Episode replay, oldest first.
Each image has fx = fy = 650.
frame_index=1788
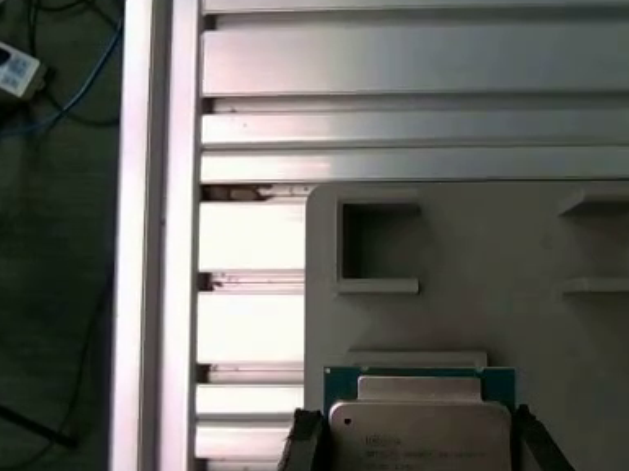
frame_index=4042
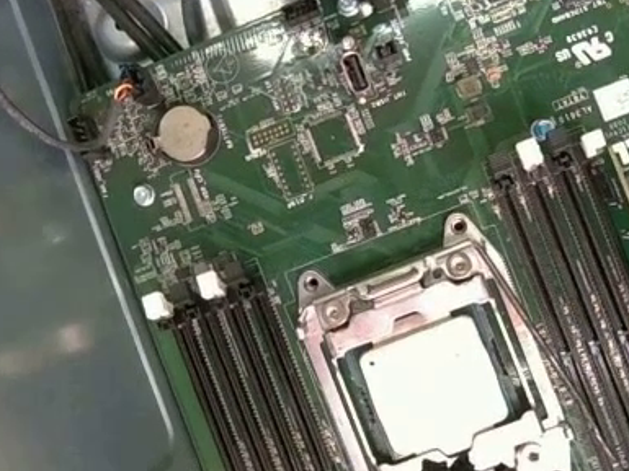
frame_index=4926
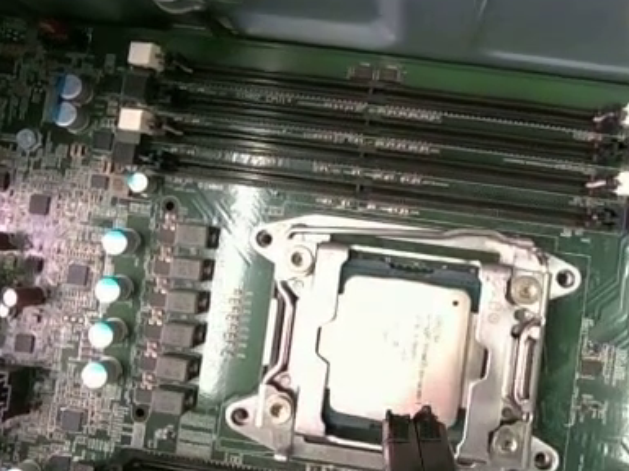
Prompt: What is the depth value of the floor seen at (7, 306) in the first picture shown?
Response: approximately 1.201 metres

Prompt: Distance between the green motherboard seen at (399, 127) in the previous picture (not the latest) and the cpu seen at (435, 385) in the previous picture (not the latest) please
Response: approximately 0.091 metres

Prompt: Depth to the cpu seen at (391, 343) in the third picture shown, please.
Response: approximately 0.196 metres

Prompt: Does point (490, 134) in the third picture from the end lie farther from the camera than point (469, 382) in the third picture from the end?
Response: yes

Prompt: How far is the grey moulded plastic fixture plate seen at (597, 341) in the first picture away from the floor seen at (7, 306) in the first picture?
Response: approximately 1.153 metres

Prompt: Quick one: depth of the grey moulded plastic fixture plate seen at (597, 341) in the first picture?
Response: approximately 0.258 metres

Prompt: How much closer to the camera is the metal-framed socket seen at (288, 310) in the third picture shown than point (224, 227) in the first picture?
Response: 0.089 metres

